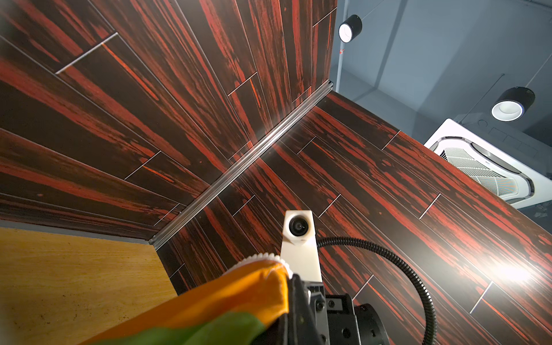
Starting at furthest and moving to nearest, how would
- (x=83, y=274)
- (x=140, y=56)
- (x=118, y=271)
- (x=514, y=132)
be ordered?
(x=514, y=132)
(x=118, y=271)
(x=83, y=274)
(x=140, y=56)

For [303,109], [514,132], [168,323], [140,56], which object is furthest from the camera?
[514,132]

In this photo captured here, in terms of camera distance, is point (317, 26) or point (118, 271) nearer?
point (118, 271)

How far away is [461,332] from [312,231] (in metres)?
0.628

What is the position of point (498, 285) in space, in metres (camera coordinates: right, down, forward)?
(0.597, 0.286, 0.539)

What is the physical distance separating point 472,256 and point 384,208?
10.27 inches

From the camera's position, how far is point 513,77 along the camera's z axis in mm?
1893

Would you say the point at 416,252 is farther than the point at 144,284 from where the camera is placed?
Yes

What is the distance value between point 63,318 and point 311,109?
2.884 feet

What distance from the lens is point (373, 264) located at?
1.950 ft

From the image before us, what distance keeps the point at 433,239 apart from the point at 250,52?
0.736 metres

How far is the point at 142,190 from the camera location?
0.548 meters

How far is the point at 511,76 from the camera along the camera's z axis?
6.215 feet

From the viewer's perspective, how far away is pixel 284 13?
1.657ft

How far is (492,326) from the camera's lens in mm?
512

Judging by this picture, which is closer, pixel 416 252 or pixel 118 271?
pixel 118 271

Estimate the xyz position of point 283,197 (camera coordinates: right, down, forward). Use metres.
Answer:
(-0.003, 0.076, 0.717)

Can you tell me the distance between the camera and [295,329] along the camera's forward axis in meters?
0.063

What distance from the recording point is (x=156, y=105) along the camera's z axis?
42.9cm

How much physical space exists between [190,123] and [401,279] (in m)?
0.729

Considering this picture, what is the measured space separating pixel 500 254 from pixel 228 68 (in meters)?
0.905

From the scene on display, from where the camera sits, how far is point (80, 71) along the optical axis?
318 millimetres

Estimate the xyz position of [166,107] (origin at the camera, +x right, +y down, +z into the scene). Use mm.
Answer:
(-275, -148, 447)
